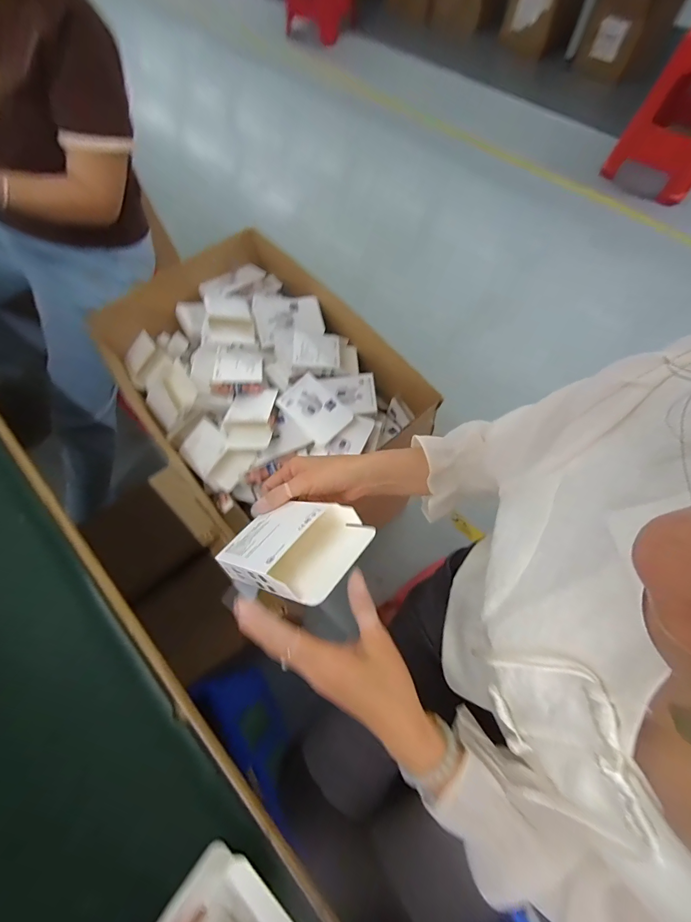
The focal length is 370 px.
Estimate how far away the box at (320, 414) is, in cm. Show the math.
Edge pixels: (291, 385), (339, 433)
Actual span ~ 12.7 cm
Apparent span = sqrt((339 - 291)**2 + (433 - 385)**2) = 68 px
Depth = focal length * actual span / apparent span = 370 * 12.7 / 68 = 69.1 cm
